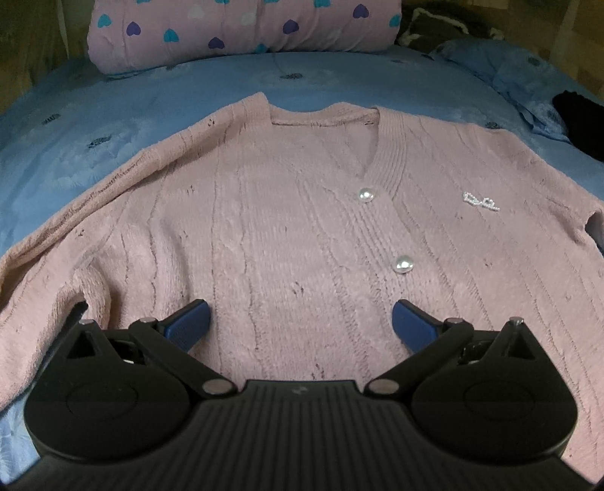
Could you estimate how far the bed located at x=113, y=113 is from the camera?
0.391 m.
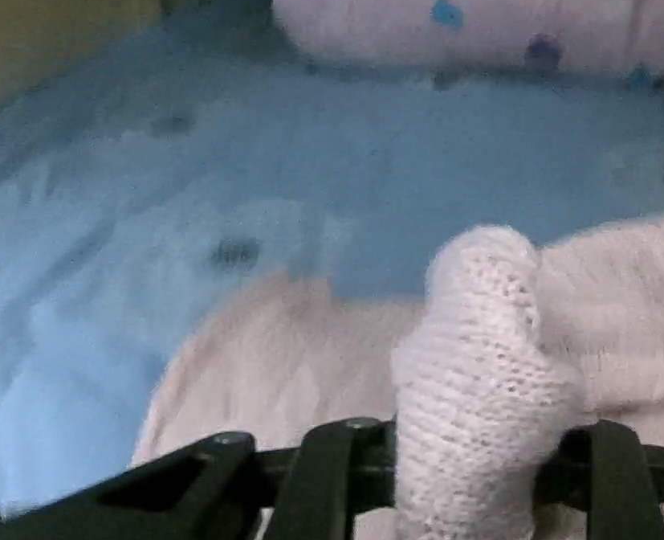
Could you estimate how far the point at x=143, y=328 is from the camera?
0.361 m.
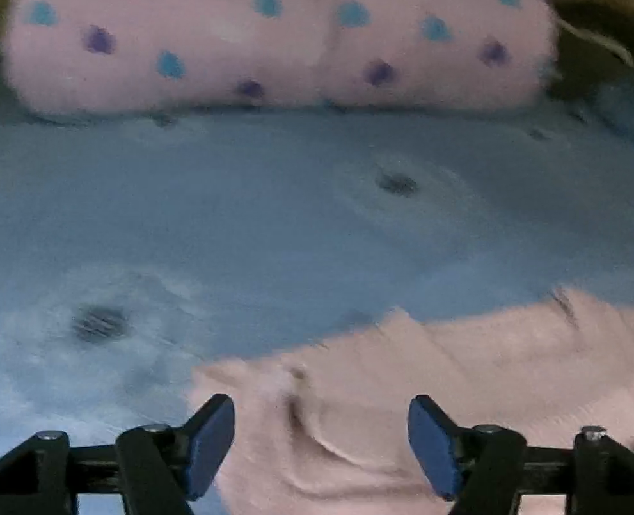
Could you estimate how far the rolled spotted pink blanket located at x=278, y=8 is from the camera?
0.599 m.
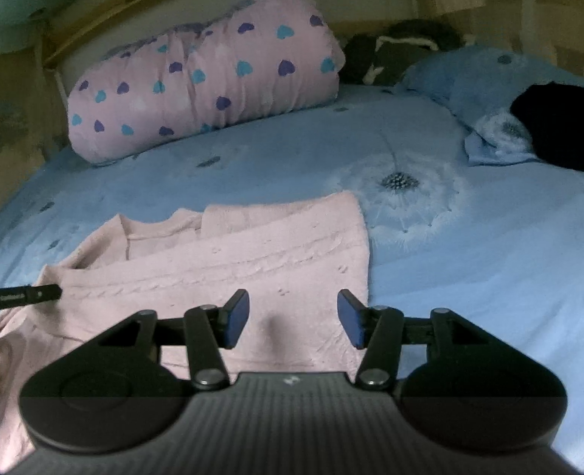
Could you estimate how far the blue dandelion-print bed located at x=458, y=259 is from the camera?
0.205 m.
